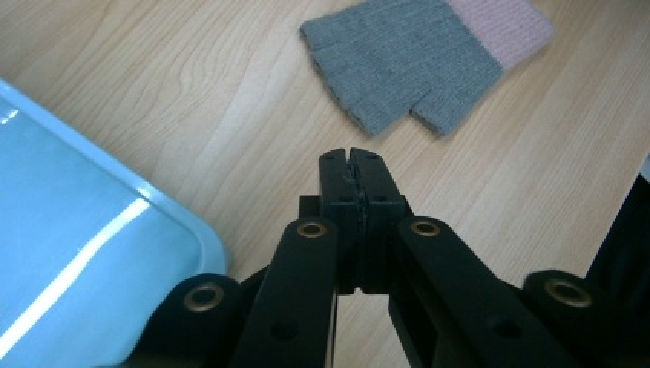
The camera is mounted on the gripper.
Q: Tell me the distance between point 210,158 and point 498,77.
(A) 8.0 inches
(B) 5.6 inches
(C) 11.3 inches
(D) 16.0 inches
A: (A)
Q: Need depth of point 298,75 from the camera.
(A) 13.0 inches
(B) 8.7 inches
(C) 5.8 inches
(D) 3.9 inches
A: (B)
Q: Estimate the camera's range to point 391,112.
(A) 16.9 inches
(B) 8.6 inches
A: (B)
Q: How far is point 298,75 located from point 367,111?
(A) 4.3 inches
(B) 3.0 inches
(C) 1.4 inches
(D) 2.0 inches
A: (D)
